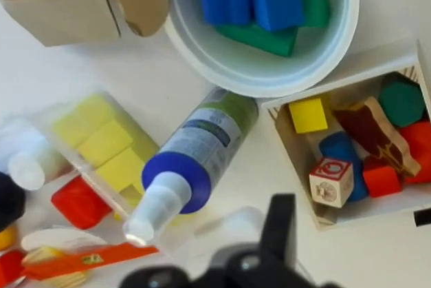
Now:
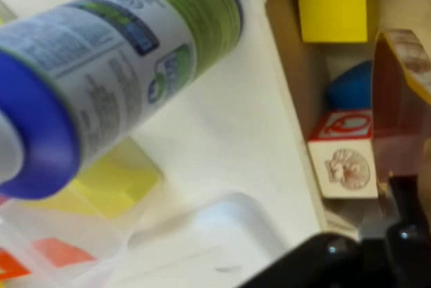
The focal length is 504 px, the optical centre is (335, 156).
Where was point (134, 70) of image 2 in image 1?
[224, 154]
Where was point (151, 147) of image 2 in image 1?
hidden
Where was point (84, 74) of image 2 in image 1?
[210, 160]
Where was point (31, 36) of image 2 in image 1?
[190, 146]
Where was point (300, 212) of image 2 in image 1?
hidden
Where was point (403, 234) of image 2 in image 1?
on the gripper
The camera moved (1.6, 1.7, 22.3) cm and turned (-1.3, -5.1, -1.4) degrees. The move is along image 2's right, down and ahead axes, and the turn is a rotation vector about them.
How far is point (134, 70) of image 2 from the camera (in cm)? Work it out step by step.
Same point in image 1: (224, 154)
Lens distortion: small
With the camera's turn undone = (224, 154) rotated by (1.3, 5.1, 1.4) degrees = (270, 141)
Parallax in x = 270 - 134 = 136 px
Pixels from centre = 270 - 335 = -65 px
Depth = (focal length * move right - pixels from centre * move ahead) / parallax = (504 * 1.6 - (-65) * 22.3) / 136 = (806.4 - (-1449.5)) / 136 = 2255.9 / 136 = 16.6 cm
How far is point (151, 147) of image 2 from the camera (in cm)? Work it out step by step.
Same point in image 1: hidden, so can't triangulate
Depth by eye ≈ 30.8 cm
